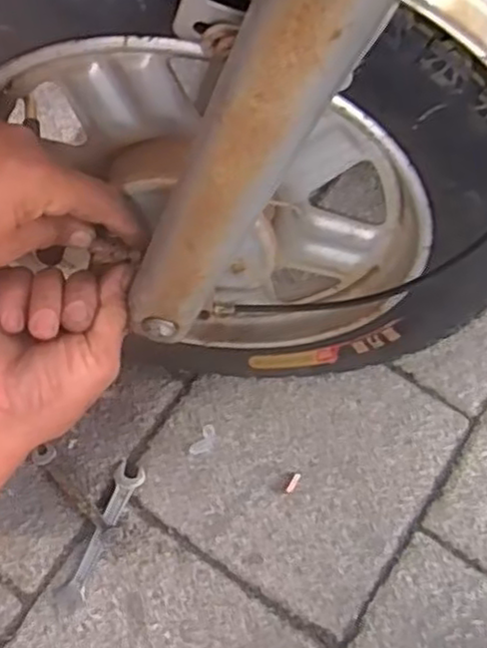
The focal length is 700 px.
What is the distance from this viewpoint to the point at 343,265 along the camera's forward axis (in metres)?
0.51

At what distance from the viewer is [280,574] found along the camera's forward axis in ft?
2.14

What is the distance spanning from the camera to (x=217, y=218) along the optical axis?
1.079 feet

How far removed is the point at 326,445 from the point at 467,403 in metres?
0.14

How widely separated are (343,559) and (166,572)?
16.5cm

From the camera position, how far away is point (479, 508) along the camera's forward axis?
26.42 inches

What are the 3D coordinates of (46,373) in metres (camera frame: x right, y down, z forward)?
(-0.117, 0.029, 0.407)

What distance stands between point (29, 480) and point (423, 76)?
518mm

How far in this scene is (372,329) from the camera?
534 millimetres

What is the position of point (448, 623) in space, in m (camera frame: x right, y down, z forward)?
(0.182, 0.269, 0.646)

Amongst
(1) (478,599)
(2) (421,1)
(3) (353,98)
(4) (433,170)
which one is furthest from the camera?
(1) (478,599)

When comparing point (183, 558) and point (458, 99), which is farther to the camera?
point (183, 558)

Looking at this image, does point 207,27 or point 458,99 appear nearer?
point 207,27

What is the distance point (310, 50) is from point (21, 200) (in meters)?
0.19

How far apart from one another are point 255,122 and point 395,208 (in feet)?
0.65

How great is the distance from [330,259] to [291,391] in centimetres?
21.7

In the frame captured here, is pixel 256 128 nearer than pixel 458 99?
Yes

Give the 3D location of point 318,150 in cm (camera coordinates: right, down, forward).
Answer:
(4.3, -10.2, 41.7)

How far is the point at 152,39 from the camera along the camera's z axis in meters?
0.33

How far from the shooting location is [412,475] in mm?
679

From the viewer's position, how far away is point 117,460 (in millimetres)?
670

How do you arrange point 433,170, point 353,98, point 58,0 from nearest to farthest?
point 58,0
point 353,98
point 433,170

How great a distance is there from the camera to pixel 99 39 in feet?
1.10
